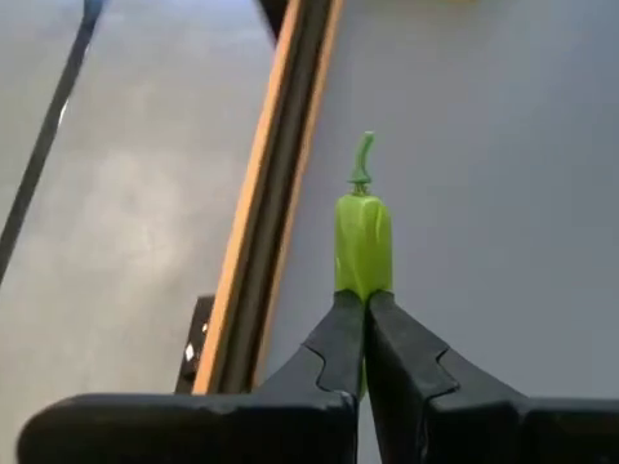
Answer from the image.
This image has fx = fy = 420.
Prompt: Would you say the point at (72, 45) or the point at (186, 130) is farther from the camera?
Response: the point at (72, 45)

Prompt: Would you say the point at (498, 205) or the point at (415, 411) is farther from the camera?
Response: the point at (498, 205)

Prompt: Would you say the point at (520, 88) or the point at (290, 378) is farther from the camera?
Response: the point at (520, 88)

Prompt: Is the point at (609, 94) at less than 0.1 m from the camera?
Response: no

